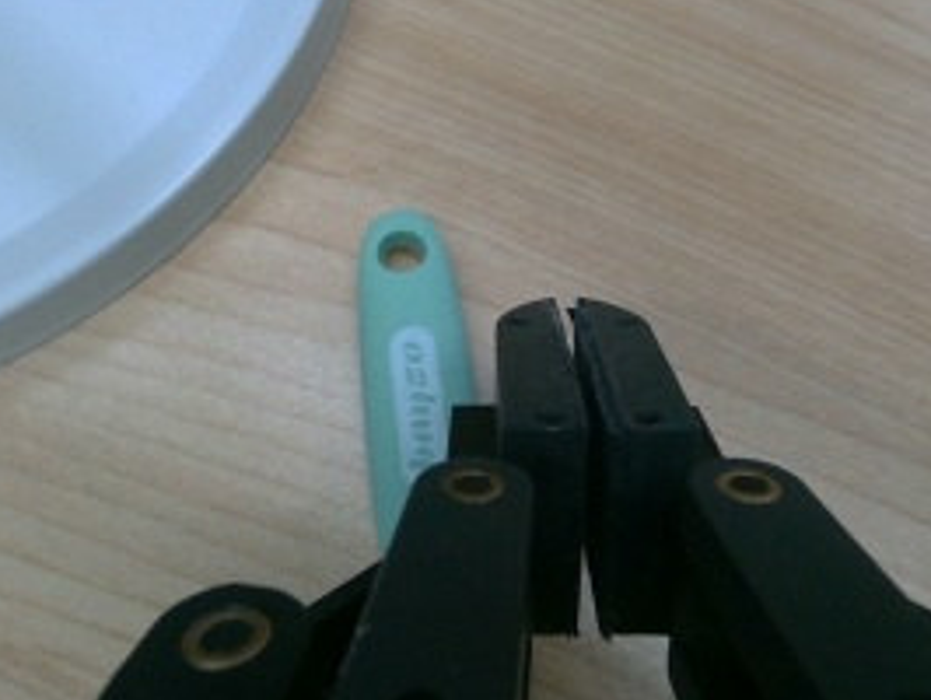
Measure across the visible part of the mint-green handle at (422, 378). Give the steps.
Physical size ≈ 1.7 cm
Opposite edges: (363, 383), (475, 375)
Size in pixels = √((475 − 363)² + (383 − 375)²) = 112 px
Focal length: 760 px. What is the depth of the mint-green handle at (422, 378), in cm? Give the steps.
Distance = focal length × physical size ÷ size in pixels = 760 × 1.7 ÷ 112 = 11.5 cm
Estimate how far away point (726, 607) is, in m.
0.061
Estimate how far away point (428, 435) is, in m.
0.103
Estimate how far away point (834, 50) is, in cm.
15.2
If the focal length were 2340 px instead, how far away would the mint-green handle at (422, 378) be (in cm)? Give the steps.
Distance = focal length × physical size ÷ size in pixels = 2340 × 1.7 ÷ 112 = 35.5 cm
